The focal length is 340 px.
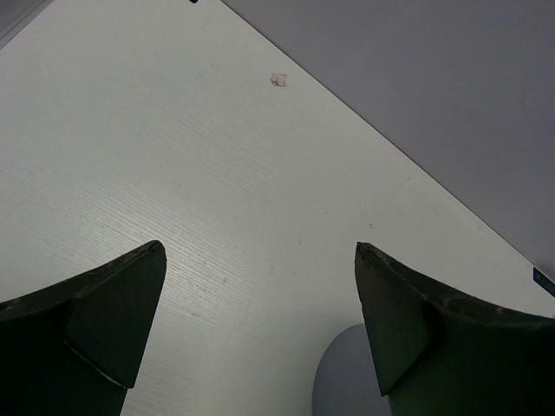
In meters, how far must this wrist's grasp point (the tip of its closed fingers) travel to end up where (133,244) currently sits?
0.256

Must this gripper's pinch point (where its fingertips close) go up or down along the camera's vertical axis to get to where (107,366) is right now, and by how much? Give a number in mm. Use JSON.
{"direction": "down", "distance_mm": 28}

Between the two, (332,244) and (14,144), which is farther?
(332,244)

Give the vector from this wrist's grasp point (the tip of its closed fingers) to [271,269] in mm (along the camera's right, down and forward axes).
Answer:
(7, 58, 286)

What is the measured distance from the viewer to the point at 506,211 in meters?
0.651

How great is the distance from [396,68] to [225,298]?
39.2 centimetres

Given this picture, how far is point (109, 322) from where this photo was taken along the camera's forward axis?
0.099 metres

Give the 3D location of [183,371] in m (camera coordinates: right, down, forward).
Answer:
(-0.093, 0.170, 0.359)

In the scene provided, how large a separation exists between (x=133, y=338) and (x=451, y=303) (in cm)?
9.9

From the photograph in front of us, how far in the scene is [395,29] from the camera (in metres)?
0.434

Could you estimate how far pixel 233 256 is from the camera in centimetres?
41.4

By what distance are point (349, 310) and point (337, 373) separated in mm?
99

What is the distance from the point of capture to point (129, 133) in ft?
1.260

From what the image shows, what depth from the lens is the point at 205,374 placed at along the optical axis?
369 mm

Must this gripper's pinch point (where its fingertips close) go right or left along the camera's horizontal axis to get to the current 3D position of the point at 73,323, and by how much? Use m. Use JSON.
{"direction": "left", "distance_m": 0.042}

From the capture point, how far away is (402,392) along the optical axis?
0.095 meters

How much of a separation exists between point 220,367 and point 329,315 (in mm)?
163

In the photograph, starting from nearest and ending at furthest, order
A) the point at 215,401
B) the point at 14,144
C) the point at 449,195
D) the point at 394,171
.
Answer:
1. the point at 14,144
2. the point at 215,401
3. the point at 394,171
4. the point at 449,195

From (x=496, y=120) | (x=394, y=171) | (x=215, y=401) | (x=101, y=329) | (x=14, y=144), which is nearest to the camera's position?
(x=101, y=329)

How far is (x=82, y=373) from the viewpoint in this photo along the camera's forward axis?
0.085 m

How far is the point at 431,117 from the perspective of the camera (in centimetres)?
52.9

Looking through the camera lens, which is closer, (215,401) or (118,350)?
(118,350)

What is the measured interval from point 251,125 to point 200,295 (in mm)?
236

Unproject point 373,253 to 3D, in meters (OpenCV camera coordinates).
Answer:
(0.038, 0.016, 0.125)

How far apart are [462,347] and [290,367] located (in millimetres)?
393

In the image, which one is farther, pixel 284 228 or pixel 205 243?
pixel 284 228

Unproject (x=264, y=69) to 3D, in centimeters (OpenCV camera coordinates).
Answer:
(-0.9, -20.8, 49.9)
